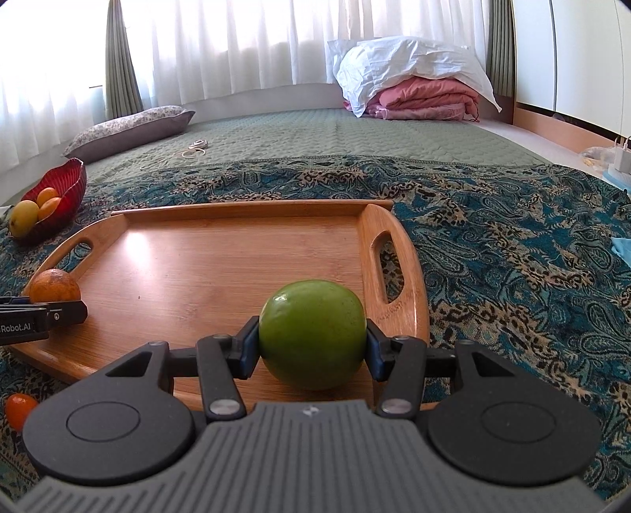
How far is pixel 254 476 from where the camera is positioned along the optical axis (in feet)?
0.12

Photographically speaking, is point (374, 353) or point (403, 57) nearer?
point (374, 353)

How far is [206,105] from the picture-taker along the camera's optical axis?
4.824ft

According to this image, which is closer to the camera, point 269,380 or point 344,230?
point 269,380

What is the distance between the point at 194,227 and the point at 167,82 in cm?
160.2

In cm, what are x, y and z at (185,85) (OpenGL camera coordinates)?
(-73.3, 95.9, -138.7)

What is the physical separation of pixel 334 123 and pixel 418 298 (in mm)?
960

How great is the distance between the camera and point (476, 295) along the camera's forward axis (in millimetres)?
203

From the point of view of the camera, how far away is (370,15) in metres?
1.15

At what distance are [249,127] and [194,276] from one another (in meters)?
1.00

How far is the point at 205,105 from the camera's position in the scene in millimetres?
1471

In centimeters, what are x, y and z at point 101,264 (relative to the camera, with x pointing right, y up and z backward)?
(-23.8, -1.3, -26.9)

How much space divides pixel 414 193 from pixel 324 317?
0.979 feet

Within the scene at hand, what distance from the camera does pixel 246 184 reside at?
1.484 ft

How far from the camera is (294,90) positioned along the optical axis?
1422 millimetres

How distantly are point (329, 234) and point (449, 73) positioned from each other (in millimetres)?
1173

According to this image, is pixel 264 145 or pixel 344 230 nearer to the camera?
pixel 344 230

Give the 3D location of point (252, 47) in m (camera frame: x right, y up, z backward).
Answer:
(-0.320, 1.099, -1.277)

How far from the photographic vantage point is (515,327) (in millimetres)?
176

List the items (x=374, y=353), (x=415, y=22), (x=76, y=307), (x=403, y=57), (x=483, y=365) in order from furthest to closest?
(x=415, y=22), (x=403, y=57), (x=76, y=307), (x=374, y=353), (x=483, y=365)

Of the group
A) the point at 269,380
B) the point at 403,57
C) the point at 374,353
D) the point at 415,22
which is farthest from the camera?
the point at 415,22

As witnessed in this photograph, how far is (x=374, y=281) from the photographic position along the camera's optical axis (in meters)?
0.21

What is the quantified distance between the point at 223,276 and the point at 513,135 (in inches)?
45.66
